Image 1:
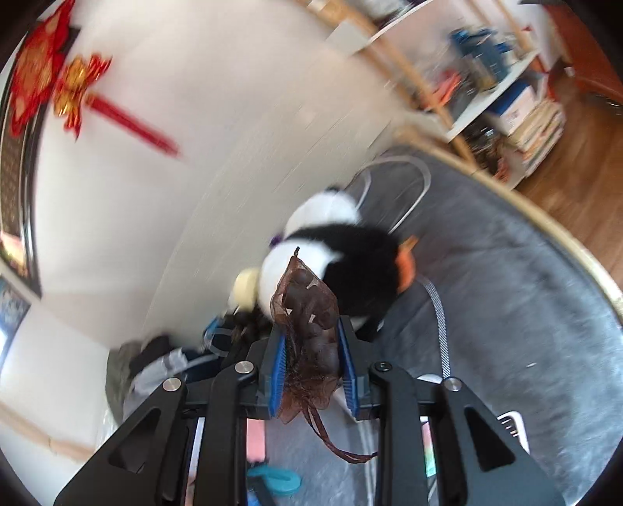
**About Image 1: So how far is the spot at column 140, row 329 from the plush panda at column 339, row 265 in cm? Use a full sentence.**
As the crow flies, the spot at column 140, row 329 to the plush panda at column 339, row 265 is 128.2 cm.

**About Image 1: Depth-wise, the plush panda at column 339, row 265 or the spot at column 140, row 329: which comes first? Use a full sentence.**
Of the spot at column 140, row 329 and the plush panda at column 339, row 265, the one nearer the lens is the plush panda at column 339, row 265.

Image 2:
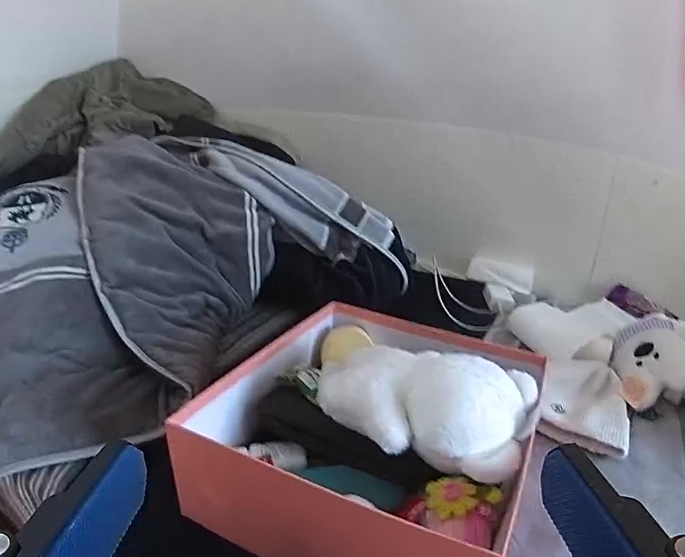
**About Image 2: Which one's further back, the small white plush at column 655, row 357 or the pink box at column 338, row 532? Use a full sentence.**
Of the small white plush at column 655, row 357 and the pink box at column 338, row 532, the one with the larger depth is the small white plush.

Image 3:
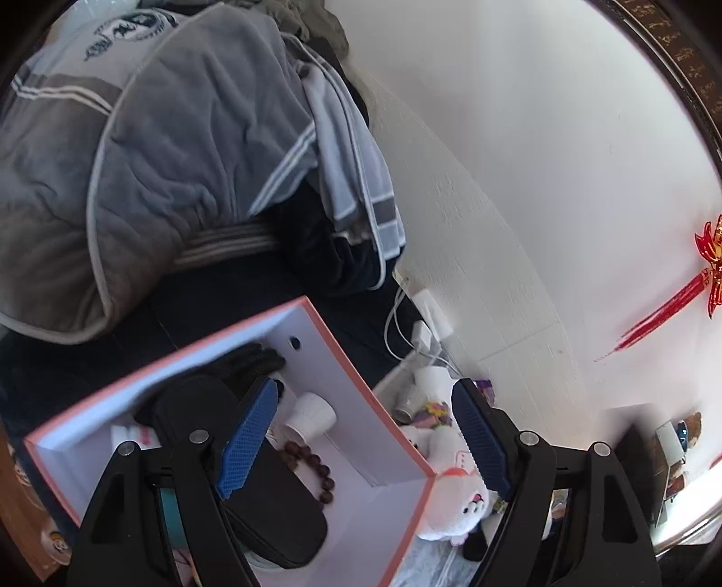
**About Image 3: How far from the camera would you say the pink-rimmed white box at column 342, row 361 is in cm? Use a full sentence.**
In camera coordinates, the pink-rimmed white box at column 342, row 361 has a depth of 33.1 cm.

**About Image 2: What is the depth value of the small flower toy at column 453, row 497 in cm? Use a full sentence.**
The small flower toy at column 453, row 497 appears at a camera distance of 38.5 cm.

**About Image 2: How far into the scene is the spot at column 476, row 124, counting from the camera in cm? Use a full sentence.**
Measured from the camera, the spot at column 476, row 124 is 98.3 cm away.

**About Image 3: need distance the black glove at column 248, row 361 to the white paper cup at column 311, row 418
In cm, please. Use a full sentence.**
The straight-line distance between the black glove at column 248, row 361 and the white paper cup at column 311, row 418 is 10.7 cm.

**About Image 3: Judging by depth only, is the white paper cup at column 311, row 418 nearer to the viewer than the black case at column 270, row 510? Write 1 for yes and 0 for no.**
0

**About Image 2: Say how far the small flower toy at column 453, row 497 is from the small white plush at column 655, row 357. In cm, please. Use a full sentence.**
The distance of the small flower toy at column 453, row 497 from the small white plush at column 655, row 357 is about 46.6 cm.

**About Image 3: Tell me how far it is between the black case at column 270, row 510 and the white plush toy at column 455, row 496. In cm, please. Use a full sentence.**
The 3D distance between the black case at column 270, row 510 and the white plush toy at column 455, row 496 comes to 30.5 cm.

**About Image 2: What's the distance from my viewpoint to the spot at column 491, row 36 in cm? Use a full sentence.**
The spot at column 491, row 36 appears at a camera distance of 89.9 cm.

